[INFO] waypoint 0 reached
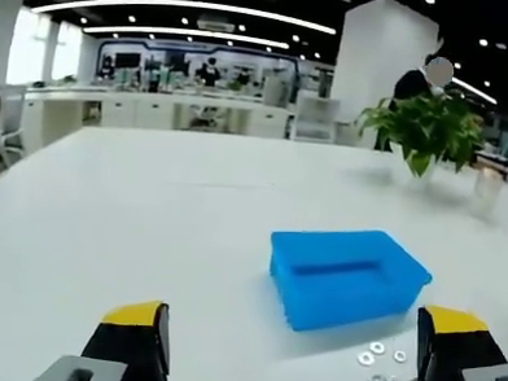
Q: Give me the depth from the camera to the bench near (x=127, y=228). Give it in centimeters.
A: 37.9
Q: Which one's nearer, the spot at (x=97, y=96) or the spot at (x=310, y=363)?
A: spot at (x=310, y=363)
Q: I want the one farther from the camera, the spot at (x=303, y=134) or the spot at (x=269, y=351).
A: spot at (x=303, y=134)
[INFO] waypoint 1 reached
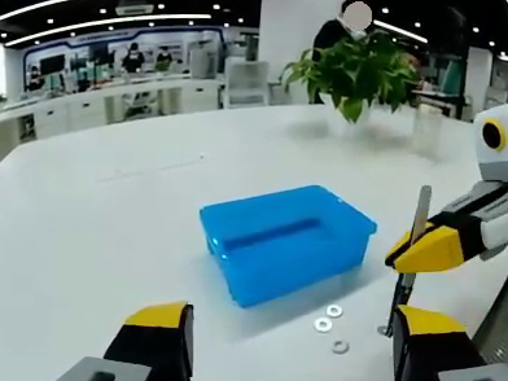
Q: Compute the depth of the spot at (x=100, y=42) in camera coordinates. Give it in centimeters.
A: 405.2
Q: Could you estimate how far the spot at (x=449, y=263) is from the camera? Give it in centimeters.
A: 14.3
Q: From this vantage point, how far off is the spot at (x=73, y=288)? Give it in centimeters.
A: 24.9
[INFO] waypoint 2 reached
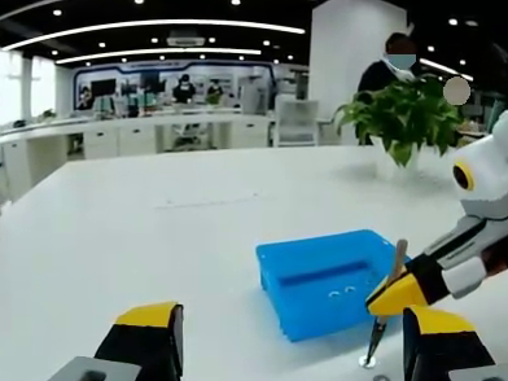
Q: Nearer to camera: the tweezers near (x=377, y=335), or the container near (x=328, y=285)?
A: tweezers
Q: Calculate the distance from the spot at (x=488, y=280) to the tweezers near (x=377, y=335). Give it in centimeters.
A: 24.9
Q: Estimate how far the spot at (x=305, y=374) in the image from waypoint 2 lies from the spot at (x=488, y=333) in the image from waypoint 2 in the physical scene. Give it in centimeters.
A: 21.6
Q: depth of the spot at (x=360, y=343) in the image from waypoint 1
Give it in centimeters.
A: 19.9
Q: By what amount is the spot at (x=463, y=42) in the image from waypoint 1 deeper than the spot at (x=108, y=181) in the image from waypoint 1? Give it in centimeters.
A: 89.8
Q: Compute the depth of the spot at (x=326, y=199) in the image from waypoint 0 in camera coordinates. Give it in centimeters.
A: 59.3
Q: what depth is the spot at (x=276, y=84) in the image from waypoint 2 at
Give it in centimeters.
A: 471.0
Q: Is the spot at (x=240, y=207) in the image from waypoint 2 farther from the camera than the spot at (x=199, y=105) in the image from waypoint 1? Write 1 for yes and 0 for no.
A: 0
